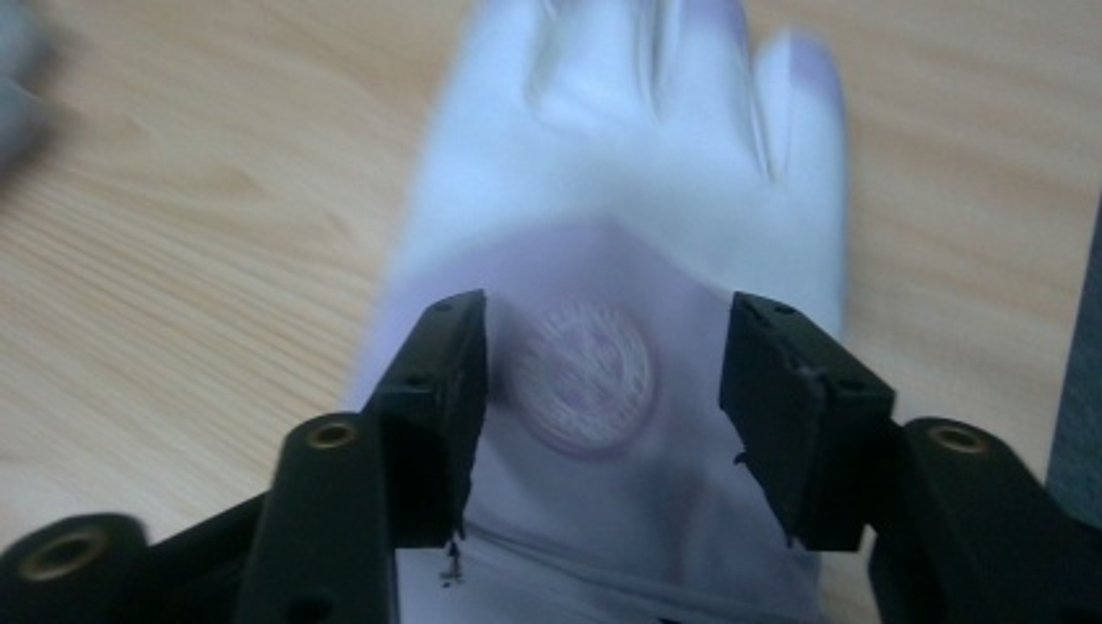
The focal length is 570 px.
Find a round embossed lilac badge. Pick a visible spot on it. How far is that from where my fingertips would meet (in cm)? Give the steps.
Where the fingertips would meet: pixel (594, 344), depth ≈ 11.2 cm
Round embossed lilac badge: pixel (583, 373), depth ≈ 9.2 cm
Forward = object depth − fingertip depth = 9.2 − 11.2 = -2.0 cm
Right of the fingertips ≈ -0.3 cm
Down from the fingertips ≈ 0.3 cm
Straight-line distance = √(forward² + right² + down²) = √((-2.0)² + (-0.3)² + 0.3²) = 2.0 cm
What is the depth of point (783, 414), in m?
0.077
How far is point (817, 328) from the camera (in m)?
0.083
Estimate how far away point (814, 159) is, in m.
0.131
